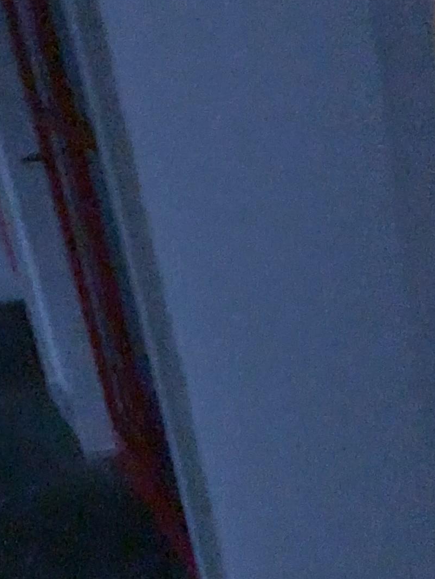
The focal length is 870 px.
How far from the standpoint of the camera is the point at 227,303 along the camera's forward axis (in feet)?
3.43

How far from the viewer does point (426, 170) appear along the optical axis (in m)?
0.49

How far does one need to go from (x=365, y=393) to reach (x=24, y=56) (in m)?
1.64

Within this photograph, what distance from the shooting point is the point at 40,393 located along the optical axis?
3303mm

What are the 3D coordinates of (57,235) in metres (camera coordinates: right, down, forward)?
(-0.45, -0.15, 2.42)

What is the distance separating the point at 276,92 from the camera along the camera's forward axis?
74cm

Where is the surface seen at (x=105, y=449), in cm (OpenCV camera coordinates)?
(-35, 50, 276)

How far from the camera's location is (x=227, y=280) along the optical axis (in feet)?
3.35

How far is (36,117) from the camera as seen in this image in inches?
87.7

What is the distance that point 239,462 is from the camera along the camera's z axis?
1220 mm

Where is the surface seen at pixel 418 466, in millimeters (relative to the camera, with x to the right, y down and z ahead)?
(159, 140, 691)

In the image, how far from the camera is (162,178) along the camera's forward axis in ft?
3.73

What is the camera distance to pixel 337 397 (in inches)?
32.2

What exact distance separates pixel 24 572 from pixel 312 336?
1.72 metres
